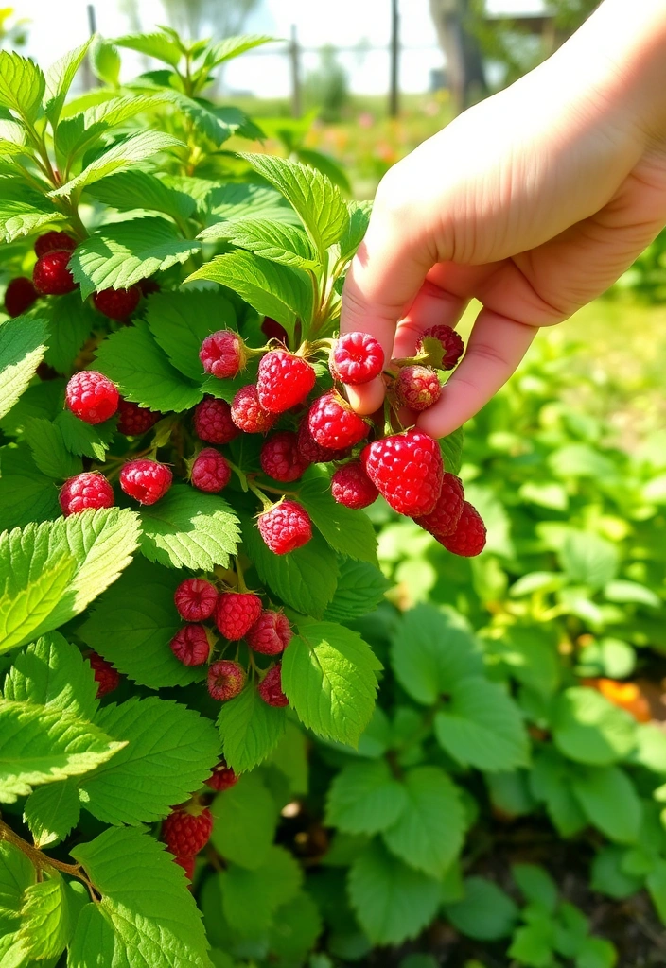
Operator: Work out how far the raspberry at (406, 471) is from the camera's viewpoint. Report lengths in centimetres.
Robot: roughly 34.6cm
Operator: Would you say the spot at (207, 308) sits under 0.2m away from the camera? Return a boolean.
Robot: false
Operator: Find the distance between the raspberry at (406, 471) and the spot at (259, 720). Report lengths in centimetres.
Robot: roughly 10.5cm
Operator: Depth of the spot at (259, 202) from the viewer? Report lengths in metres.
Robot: roughly 0.450m
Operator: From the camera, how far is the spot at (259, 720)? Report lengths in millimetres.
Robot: roughly 395mm
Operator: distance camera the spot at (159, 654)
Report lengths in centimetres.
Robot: roughly 39.4cm
